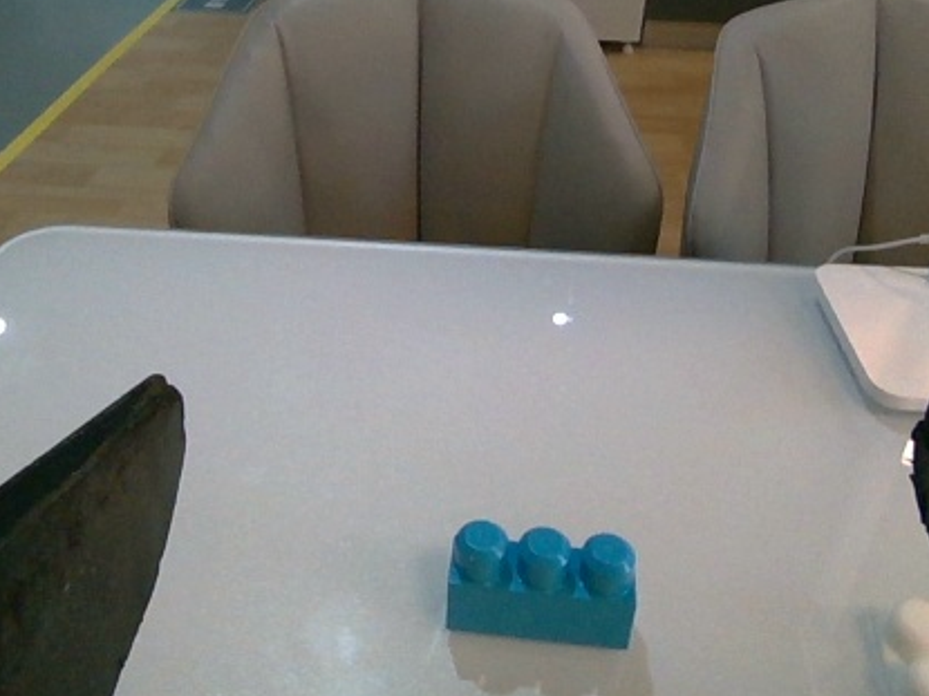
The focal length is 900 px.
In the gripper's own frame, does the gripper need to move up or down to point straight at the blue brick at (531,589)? down
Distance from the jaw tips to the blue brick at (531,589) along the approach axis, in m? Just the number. 0.218
